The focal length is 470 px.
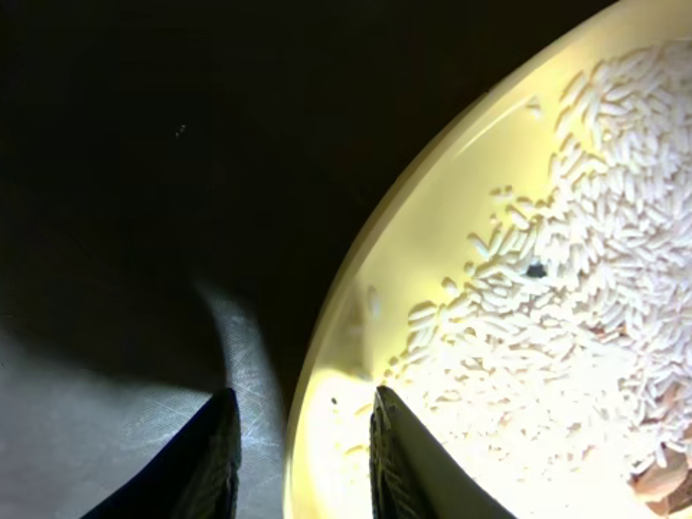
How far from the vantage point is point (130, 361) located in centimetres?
9.2

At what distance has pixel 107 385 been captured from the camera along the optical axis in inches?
3.62

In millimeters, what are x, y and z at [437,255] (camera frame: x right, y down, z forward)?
(19, -1, 101)

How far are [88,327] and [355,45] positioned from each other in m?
0.074

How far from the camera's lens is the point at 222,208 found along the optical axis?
0.088 metres

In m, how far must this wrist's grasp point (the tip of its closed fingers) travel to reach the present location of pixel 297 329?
0.020

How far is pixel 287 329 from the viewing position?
9.9cm

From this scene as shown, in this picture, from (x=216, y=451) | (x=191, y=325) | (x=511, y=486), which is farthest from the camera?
(x=511, y=486)

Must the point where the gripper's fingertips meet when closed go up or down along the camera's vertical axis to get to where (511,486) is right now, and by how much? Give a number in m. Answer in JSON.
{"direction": "down", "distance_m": 0.021}

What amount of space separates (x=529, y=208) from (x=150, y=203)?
76 millimetres

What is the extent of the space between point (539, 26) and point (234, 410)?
94mm

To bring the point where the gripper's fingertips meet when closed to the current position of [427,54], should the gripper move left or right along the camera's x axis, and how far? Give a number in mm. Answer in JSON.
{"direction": "right", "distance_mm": 25}

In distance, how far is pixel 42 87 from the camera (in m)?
0.072

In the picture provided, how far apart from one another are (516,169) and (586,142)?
0.048 feet

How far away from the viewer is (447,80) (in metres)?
0.092

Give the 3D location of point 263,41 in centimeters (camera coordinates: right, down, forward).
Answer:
(-1.5, -3.8, 8.0)

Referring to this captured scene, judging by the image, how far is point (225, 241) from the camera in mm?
90

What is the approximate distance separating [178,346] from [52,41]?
60 millimetres

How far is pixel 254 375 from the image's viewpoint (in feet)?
0.328

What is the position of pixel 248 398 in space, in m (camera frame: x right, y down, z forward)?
(-0.021, 0.031, 0.101)

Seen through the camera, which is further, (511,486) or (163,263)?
(511,486)

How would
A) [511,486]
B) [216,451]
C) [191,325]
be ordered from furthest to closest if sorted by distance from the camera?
[511,486] → [191,325] → [216,451]

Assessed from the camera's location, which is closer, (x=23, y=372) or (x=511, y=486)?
(x=23, y=372)

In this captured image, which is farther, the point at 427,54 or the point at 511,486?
the point at 511,486

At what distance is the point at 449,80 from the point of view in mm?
92

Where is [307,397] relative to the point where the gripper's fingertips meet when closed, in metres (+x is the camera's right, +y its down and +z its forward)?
(0.001, -0.005, 0.005)

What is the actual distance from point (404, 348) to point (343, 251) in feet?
0.083
